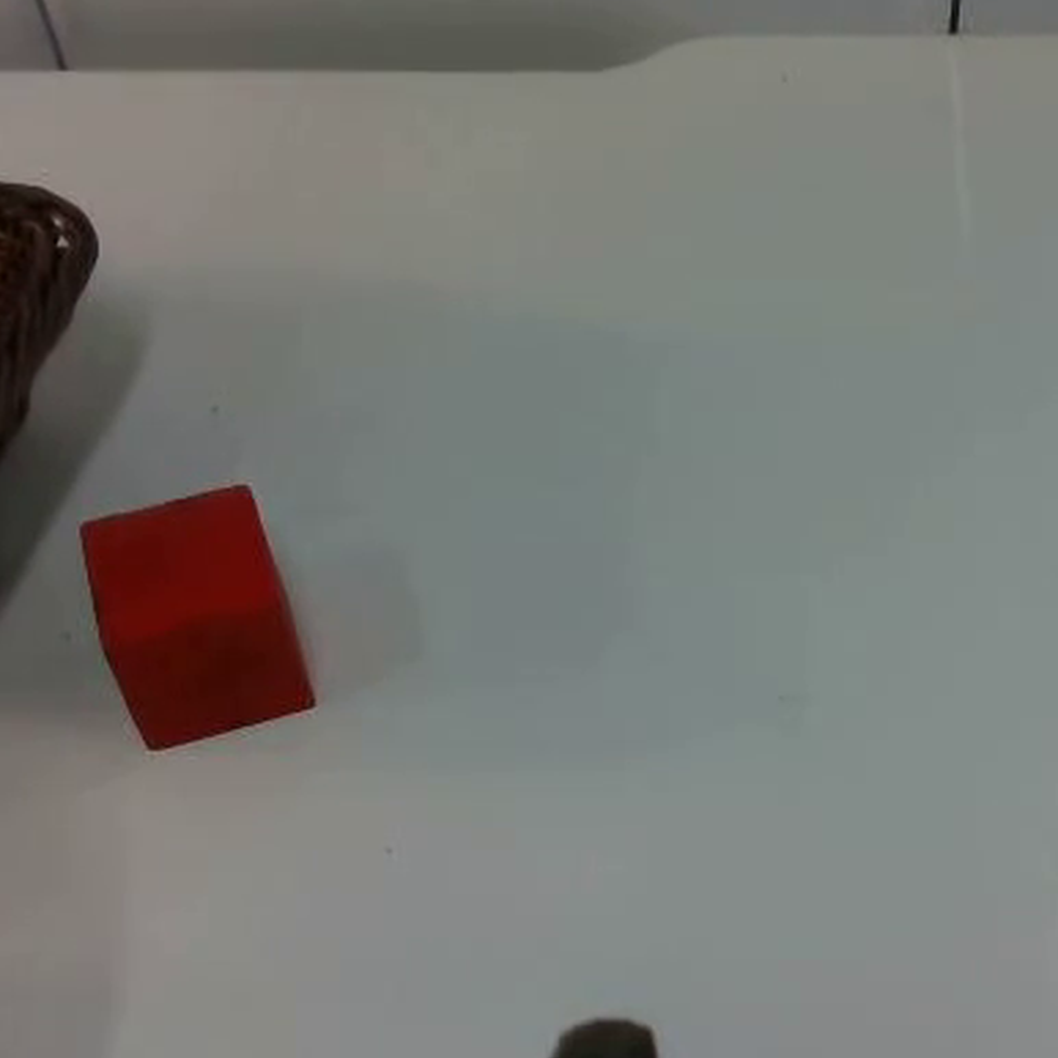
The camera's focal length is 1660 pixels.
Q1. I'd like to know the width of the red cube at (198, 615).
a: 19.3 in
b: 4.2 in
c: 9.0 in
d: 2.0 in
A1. d: 2.0 in

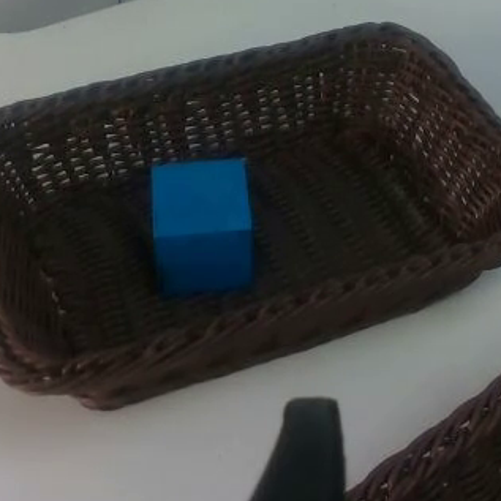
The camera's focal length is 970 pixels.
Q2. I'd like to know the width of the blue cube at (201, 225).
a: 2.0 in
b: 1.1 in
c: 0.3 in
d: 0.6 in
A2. a: 2.0 in

